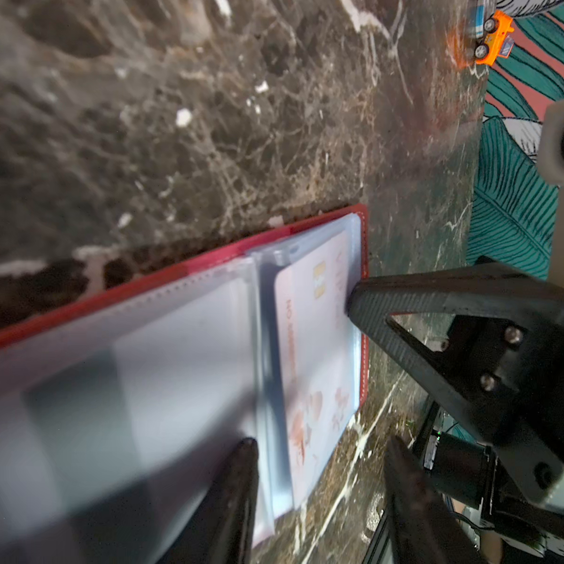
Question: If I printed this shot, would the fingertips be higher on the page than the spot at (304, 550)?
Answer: yes

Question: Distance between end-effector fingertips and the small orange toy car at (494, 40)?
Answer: roughly 42.1 cm

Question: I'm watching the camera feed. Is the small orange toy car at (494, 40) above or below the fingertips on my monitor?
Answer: above

